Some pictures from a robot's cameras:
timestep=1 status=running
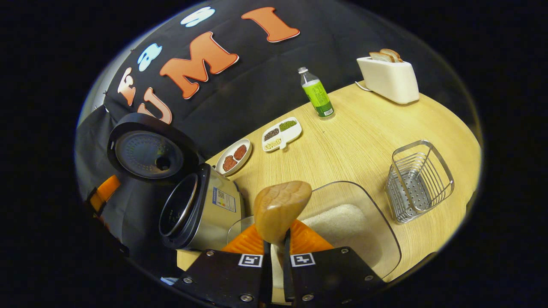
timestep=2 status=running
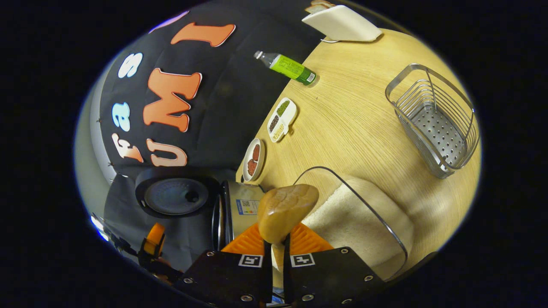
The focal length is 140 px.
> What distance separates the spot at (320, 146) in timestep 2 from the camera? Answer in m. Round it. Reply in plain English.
Estimated at 0.30 metres.
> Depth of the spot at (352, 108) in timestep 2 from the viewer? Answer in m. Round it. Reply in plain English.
The spot at (352, 108) in timestep 2 sits about 0.23 metres away.
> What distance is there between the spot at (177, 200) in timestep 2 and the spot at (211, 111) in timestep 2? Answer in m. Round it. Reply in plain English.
It's about 0.49 metres.
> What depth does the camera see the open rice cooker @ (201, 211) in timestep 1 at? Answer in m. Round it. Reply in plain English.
It's roughly 0.18 metres from the lens.
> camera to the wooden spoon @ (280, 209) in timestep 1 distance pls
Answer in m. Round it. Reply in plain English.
Approximately 0.08 metres.
